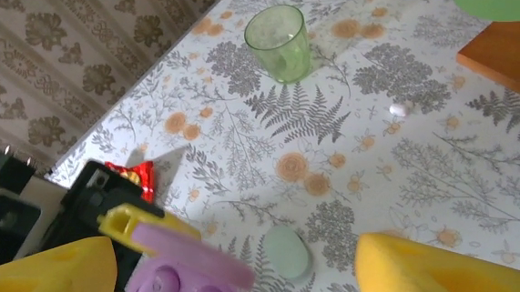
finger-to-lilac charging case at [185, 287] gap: 9.0 centimeters
